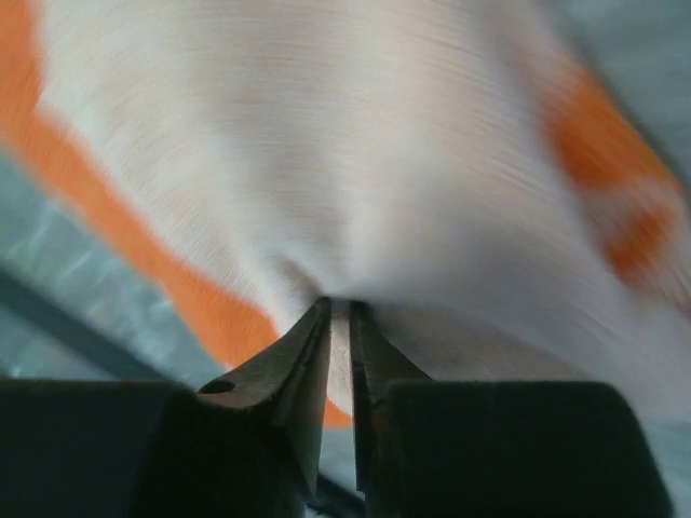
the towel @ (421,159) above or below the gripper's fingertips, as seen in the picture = above
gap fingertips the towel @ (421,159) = 6.2 cm
